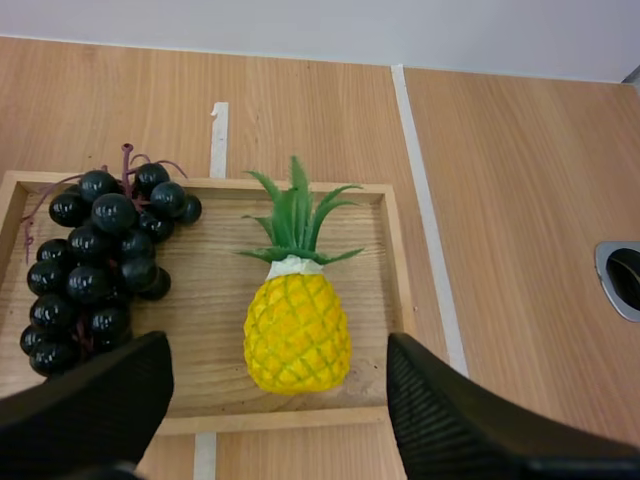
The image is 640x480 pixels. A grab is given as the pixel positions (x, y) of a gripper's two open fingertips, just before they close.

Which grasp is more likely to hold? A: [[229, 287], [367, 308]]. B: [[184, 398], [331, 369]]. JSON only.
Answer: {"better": "A", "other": "finger_hits_object"}

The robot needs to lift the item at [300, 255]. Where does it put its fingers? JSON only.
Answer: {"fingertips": [[238, 284], [348, 285]]}

